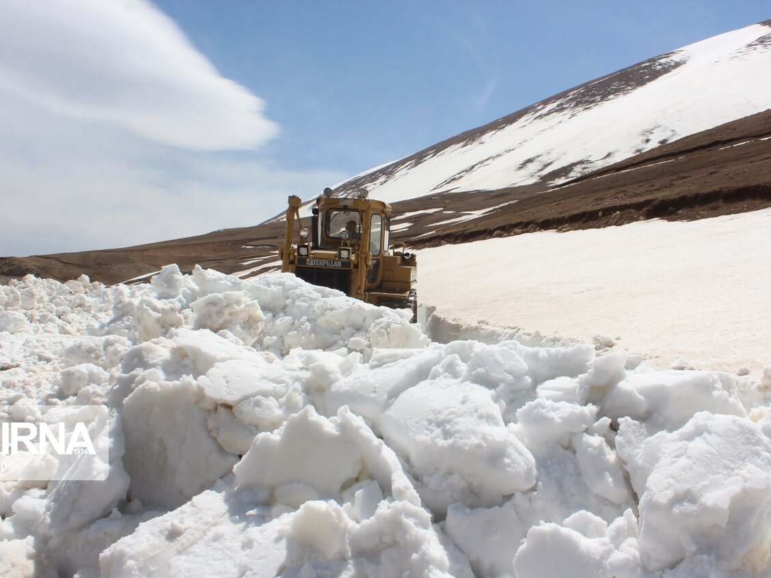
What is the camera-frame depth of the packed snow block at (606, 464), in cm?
259.0
